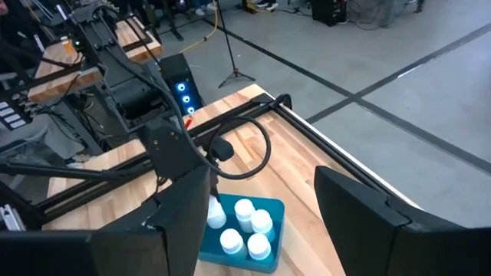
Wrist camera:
Query: Find the depth of the white bottle cap located at (x=231, y=238). (Unit: inches) Round it.
Result: 18
Query: For a straight-on approach to the white bottle cap located at (x=231, y=238), what lateral and vertical repositioning does the gripper need first? (Unit: inches) Round it.
Result: left: 1, down: 11
